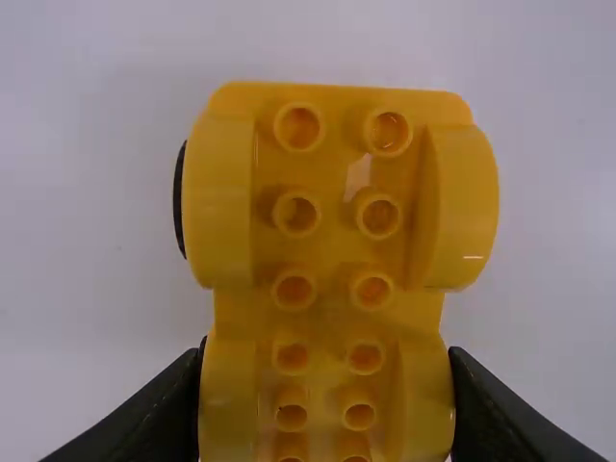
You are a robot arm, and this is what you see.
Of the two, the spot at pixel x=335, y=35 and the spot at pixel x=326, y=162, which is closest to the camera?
Closer: the spot at pixel x=326, y=162

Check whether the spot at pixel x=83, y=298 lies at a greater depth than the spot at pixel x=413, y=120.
Yes

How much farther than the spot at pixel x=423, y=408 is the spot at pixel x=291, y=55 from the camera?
About 54 millimeters further away.

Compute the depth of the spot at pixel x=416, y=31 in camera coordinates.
Looks like 115 millimeters.

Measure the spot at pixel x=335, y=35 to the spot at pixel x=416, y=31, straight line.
Straight line: 25 millimeters.

